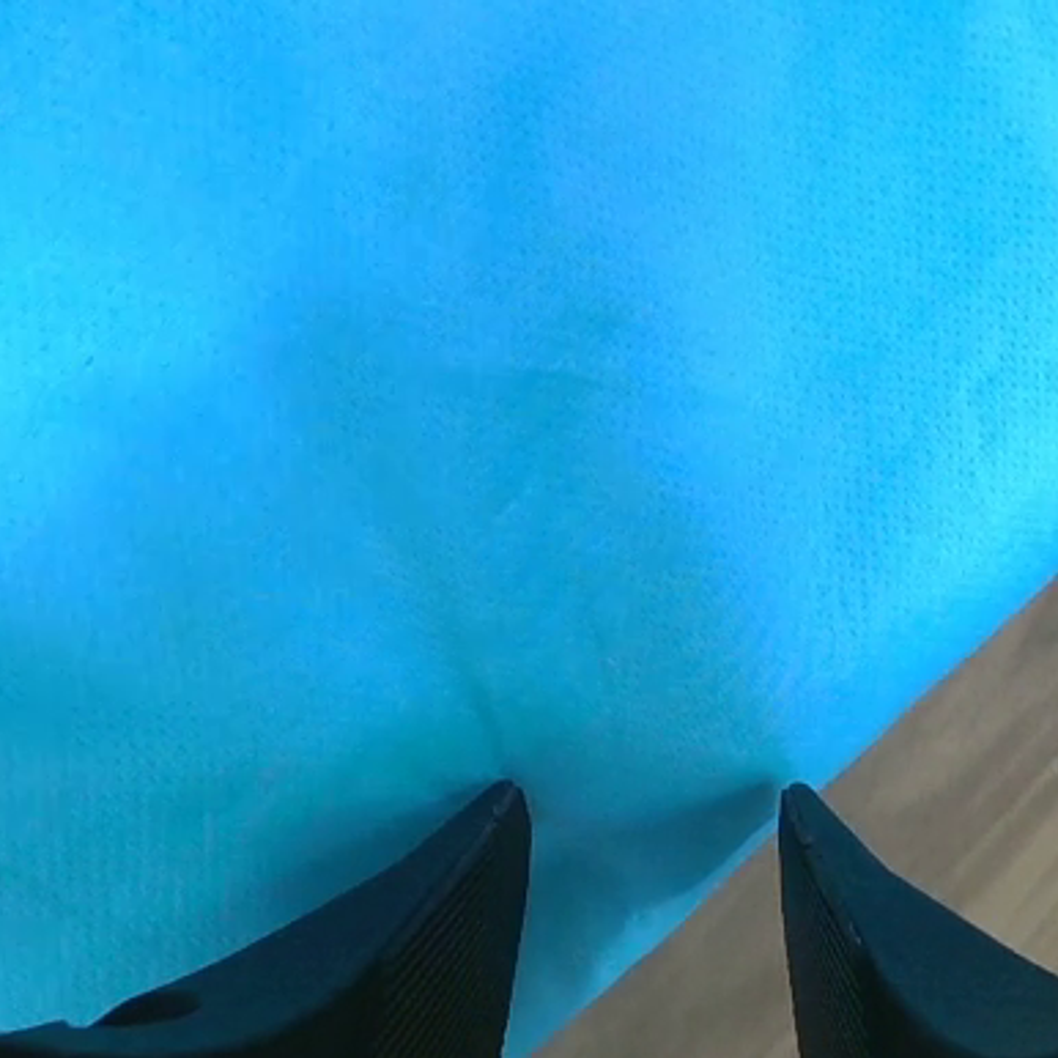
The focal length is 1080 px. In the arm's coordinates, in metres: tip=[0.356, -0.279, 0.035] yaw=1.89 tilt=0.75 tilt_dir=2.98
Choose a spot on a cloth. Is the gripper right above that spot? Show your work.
Cloth: pixel (494, 357)
Spot straight below the gripper: (620, 783)
Gap right in the image ≈ -0.017 m
Gap up in the image ≈ 0.060 m
Image right, in the arm's axes = (cos(yaw), sin(yaw)) = (cos(1.89), sin(1.89)) = (-0.314, 0.949)
Image up, in the arm's axes = (-sin(yaw), cos(yaw)) = (-0.949, -0.314)
Move = gap right × image right + gap up × image up = -0.017 × (-0.314, 0.949) + 0.060 × (-0.949, -0.314) = (-0.052, -0.035) m
Goal = tip + move = (0.356, -0.279) + (-0.052, -0.035) = (0.304, -0.314) m
Length of the move = √((-0.052)² + (-0.035)²) = 0.063 m
Lined up (within 0.02 m)? 0.063 ≥ 0.02, so no
